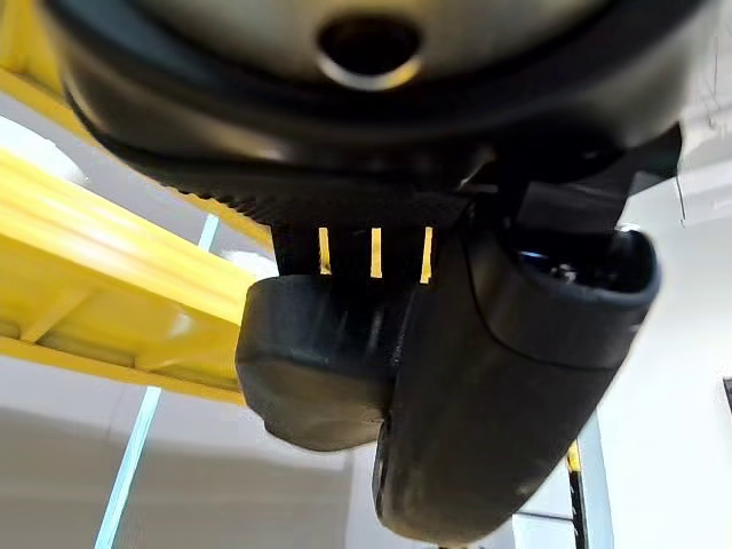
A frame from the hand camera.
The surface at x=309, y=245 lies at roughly one hundred fifteen millimetres from the camera.
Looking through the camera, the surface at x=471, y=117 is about fifty millimetres away.
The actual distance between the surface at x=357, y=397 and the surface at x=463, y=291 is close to fifty-three millimetres.
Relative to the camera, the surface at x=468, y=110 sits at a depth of fifty millimetres.
